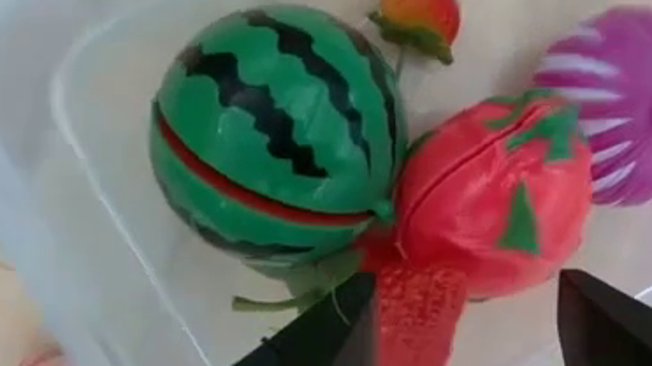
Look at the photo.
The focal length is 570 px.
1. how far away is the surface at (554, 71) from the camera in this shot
Approximately 5.3 inches.
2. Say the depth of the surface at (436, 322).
It's about 4.8 inches away.
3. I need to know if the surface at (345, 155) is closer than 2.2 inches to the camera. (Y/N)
N
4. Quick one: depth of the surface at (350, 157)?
Roughly 4.7 inches from the viewpoint.
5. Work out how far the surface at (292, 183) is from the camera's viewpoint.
Around 4.6 inches.
